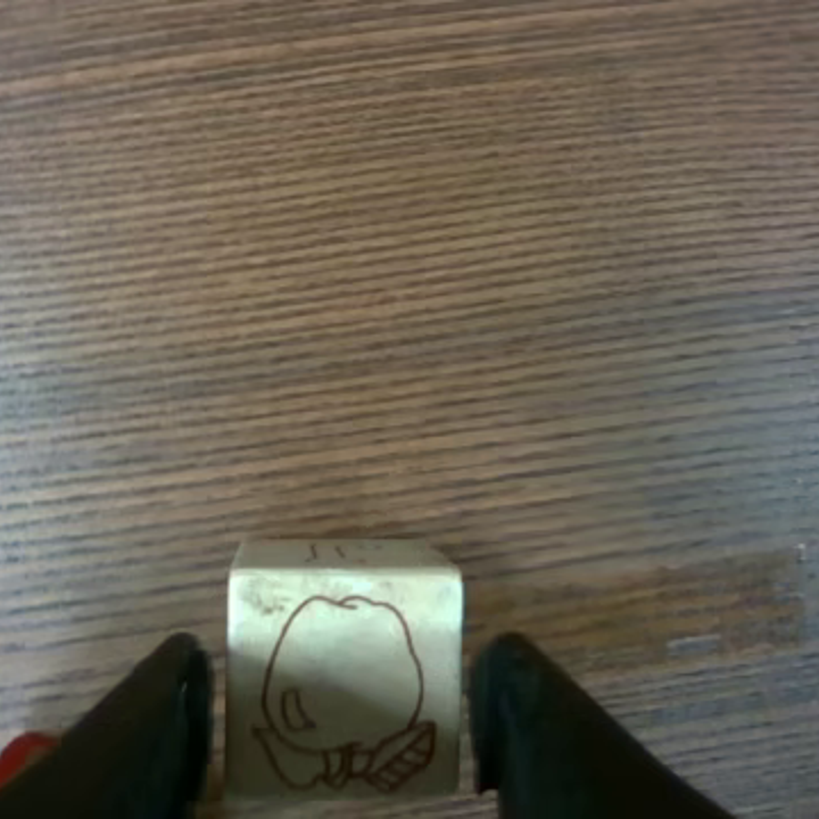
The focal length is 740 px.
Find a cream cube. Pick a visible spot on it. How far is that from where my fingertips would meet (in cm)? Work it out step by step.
Where the fingertips would meet: at (346, 673), depth ≈ 9.5 cm
Cream cube: at (344, 617), depth ≈ 9.3 cm
Forward = object depth - fingertip depth = 9.3 - 9.5 = -0.2 cm
Right of the fingertips ≈ 0.0 cm
Down from the fingertips ≈ -0.8 cm
Total distance = √(forward² + right² + down²) = √((-0.2)² + 0.0² + (-0.8)²) = 0.8 cm
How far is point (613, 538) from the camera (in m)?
0.127
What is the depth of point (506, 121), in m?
0.129
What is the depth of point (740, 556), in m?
0.129
